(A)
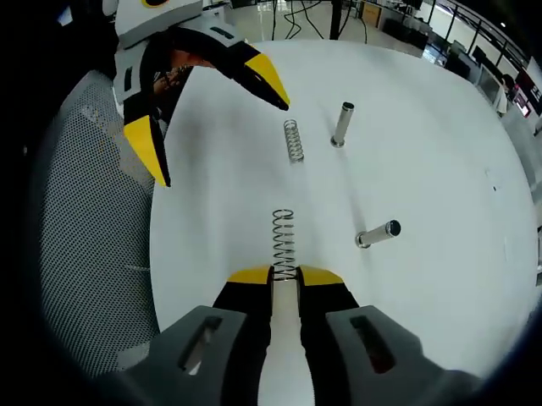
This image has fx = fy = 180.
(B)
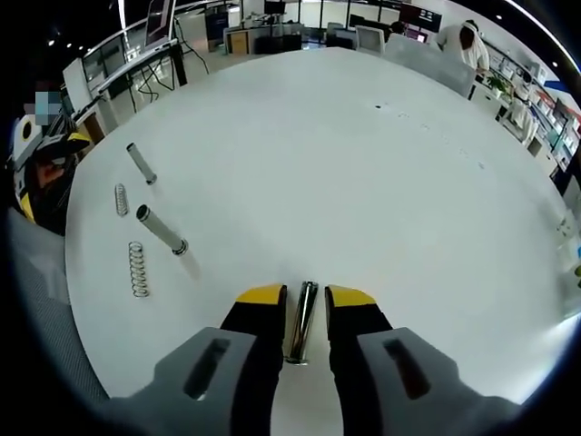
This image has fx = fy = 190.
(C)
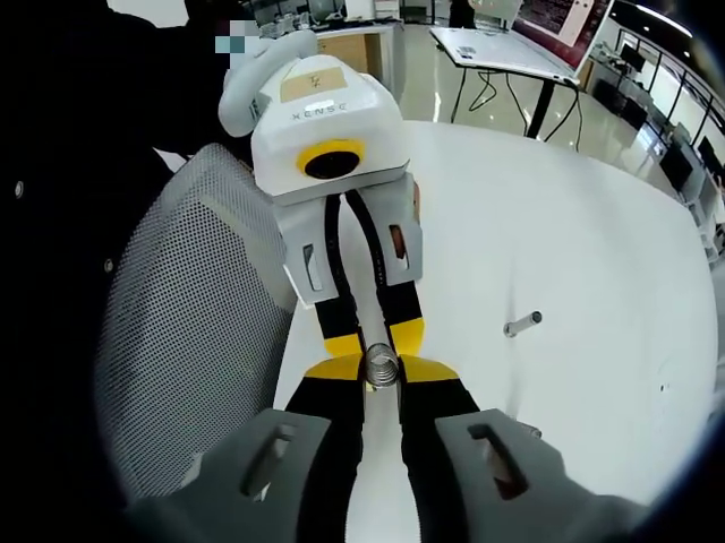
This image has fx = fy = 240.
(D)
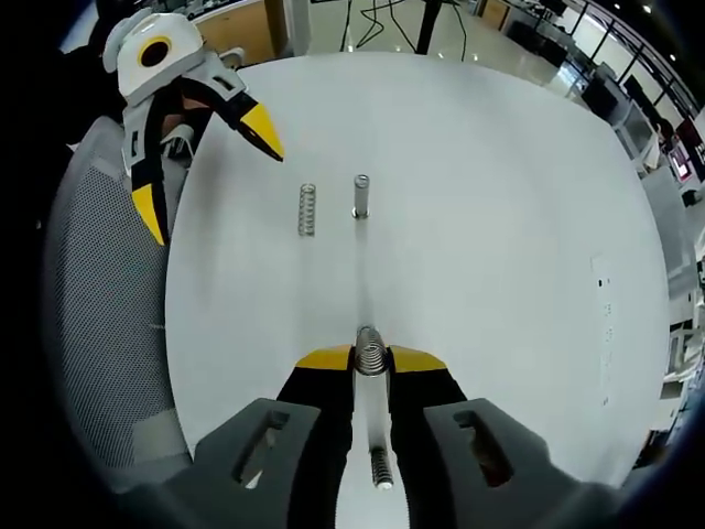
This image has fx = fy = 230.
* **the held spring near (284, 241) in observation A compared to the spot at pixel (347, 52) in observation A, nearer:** held spring near (284, 241) in observation A
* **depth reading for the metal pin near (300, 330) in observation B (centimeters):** 11.2
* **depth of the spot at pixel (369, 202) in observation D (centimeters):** 23.5
